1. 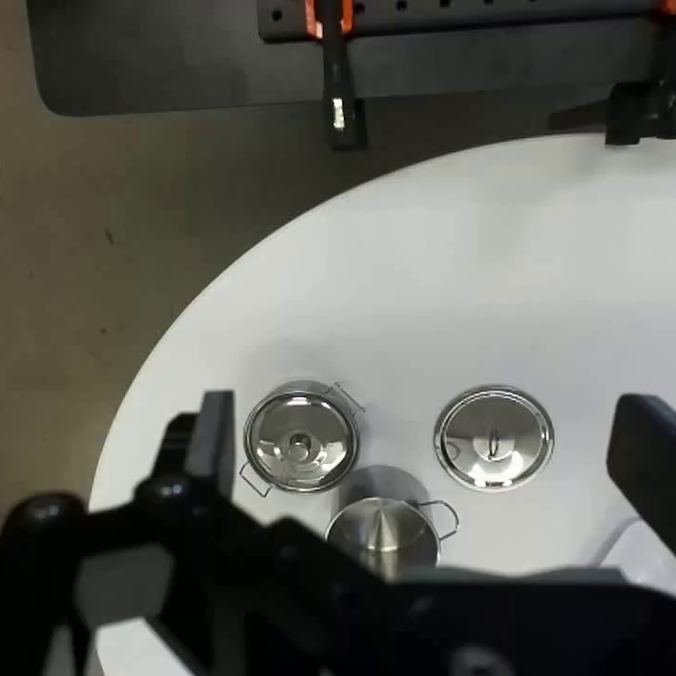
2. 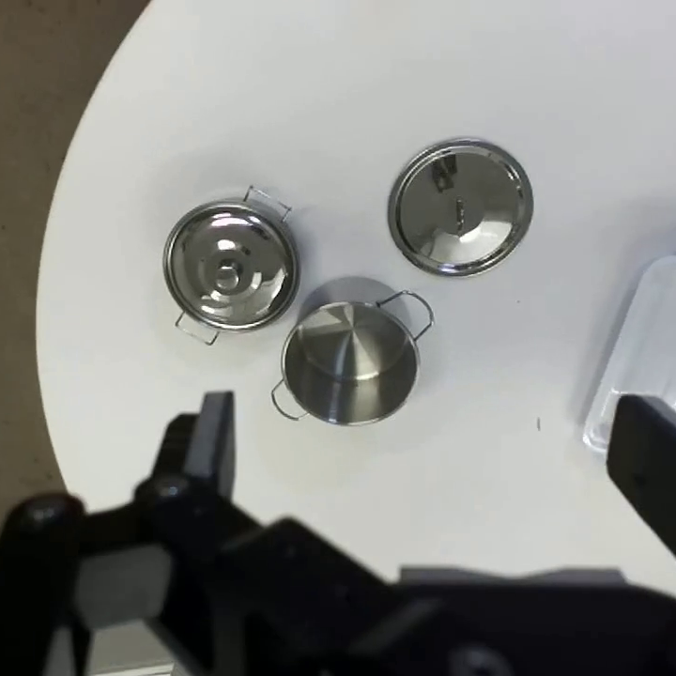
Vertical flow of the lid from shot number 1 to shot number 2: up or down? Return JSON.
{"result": "up"}
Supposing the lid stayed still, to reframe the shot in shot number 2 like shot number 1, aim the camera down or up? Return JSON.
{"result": "up"}
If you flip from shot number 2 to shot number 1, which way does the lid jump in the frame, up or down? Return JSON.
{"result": "down"}
